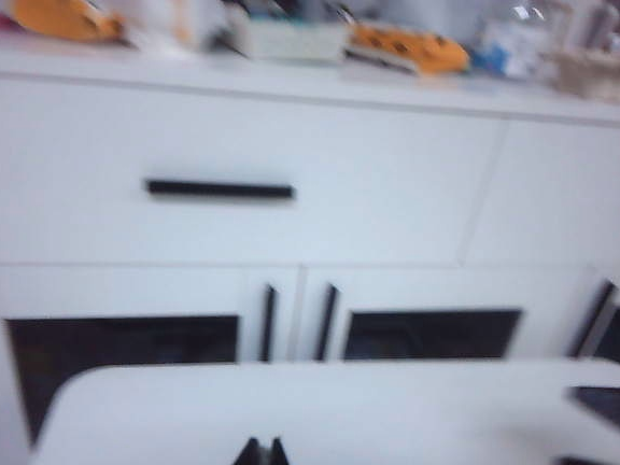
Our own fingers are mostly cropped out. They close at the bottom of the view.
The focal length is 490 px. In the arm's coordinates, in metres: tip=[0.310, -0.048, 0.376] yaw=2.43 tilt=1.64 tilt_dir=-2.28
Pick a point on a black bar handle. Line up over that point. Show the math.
Black bar handle: at (155, 185)
Going straight down, the gripper lands: below the image
Gap right in the image ≈ -0.139 m
Gap up in the image ≈ 0.397 m
Image right, in the arm's axes = (cos(yaw), sin(yaw)) = (cos(2.43), sin(2.43)) = (-0.757, 0.653)
Image up, in the arm's axes = (-sin(yaw), cos(yaw)) = (-0.653, -0.757)
Move = gap right × image right + gap up × image up = -0.139 × (-0.757, 0.653) + 0.397 × (-0.653, -0.757) = (-0.154, -0.391) m
Target = tip + move = (0.310, -0.048) + (-0.154, -0.391) = (0.156, -0.439) m
Length of the move = √((-0.154)² + (-0.391)²) = 0.420 m
Lined up before the move (within 0.02 m)? 0.420 ≥ 0.02, so no
